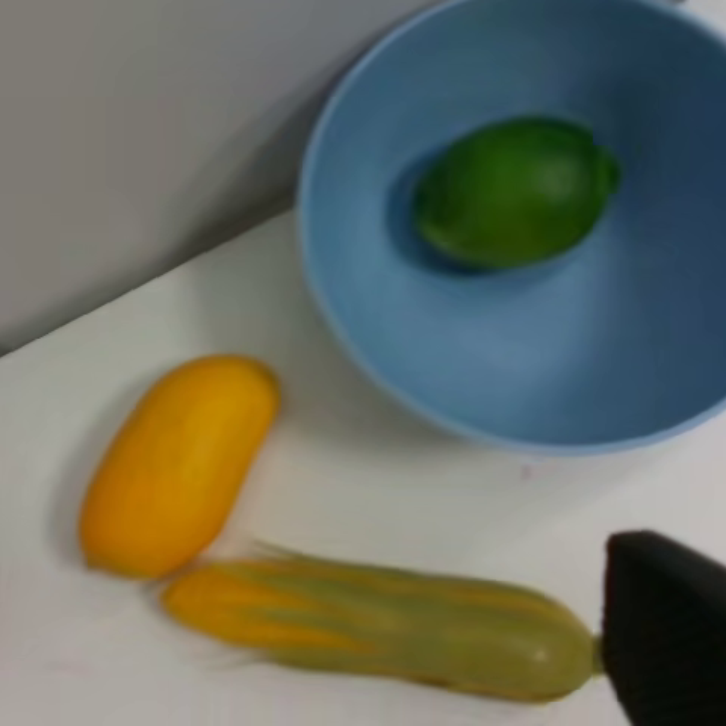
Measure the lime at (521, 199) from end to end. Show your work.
Real size ≈ 6.8 cm
Opposite edges: (461, 139), (569, 247)
Apparent size = sqrt((569 - 461)^2 + (247 - 139)^2) = 153 px
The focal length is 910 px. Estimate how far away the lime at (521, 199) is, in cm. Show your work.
Depth = focal length * real size / apparent size = 910 * 6.8 / 153 = 40.4 cm
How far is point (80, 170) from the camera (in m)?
0.384
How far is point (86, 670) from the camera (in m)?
0.437
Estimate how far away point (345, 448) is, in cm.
44.2
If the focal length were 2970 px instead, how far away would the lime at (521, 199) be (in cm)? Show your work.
Depth = focal length * real size / apparent size = 2970 * 6.8 / 153 = 132.0 cm
